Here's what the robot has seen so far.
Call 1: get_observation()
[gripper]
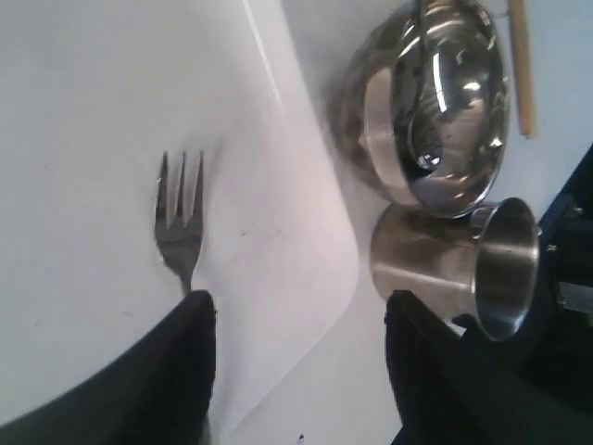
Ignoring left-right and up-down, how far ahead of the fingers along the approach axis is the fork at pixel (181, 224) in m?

0.083 m.

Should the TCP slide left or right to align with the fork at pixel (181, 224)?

Left.

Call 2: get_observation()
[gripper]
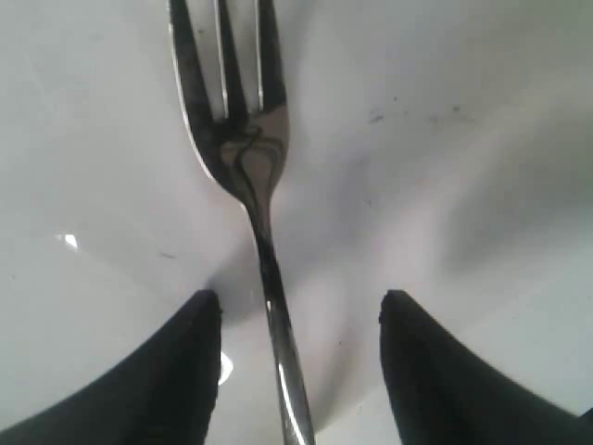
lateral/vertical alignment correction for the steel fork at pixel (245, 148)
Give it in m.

0.013 m left, 0.046 m up.

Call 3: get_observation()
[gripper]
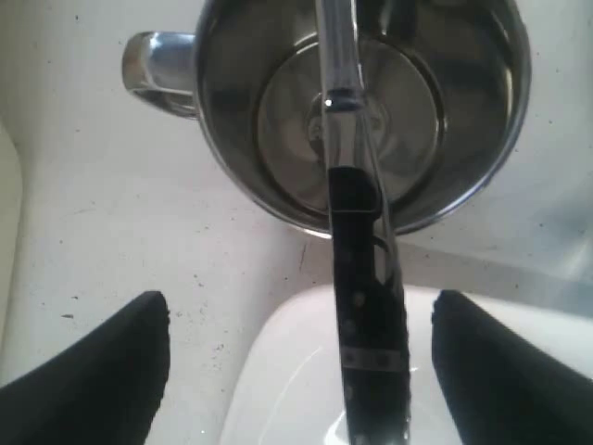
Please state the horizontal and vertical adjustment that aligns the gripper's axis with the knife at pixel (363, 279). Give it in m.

0.014 m right, 0.020 m up.

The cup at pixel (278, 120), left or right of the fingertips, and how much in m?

0.008 m left.

